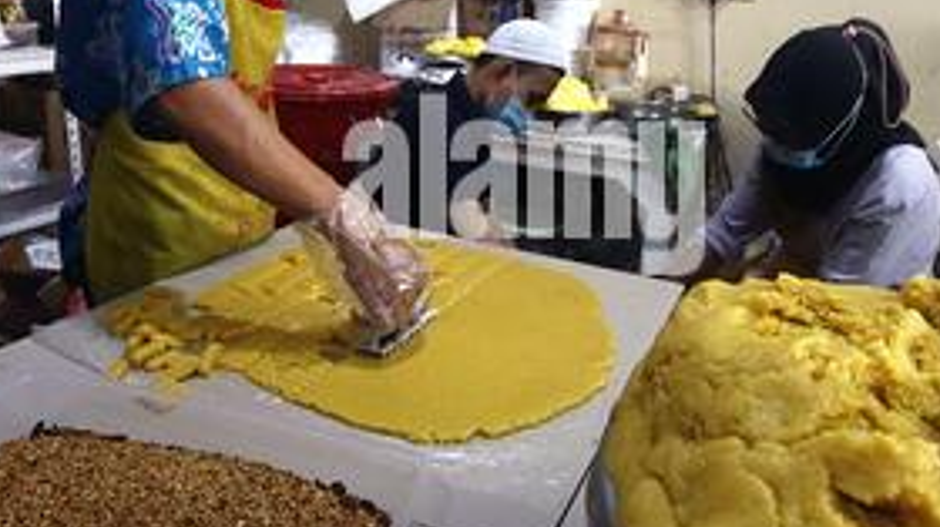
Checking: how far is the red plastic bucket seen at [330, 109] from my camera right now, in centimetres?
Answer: 193.8
